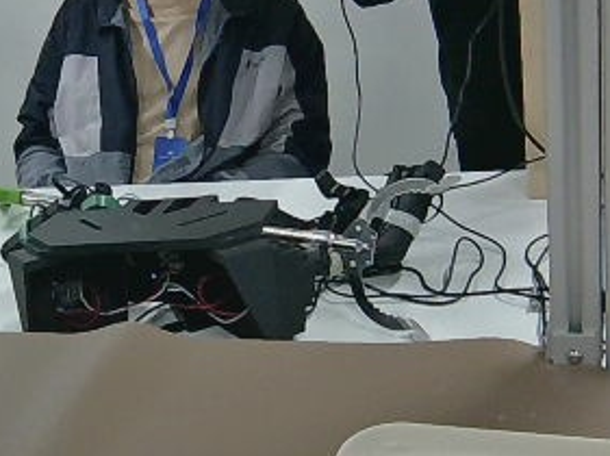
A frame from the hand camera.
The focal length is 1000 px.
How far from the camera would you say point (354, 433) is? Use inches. 24.5 inches.
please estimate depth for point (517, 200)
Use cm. 127.0 centimeters from the camera.
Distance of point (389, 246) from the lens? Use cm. Around 107.5 centimeters.
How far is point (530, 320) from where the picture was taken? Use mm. 971 millimeters or so.
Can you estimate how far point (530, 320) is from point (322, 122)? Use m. Around 0.932 meters.
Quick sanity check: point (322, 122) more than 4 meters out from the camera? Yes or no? no
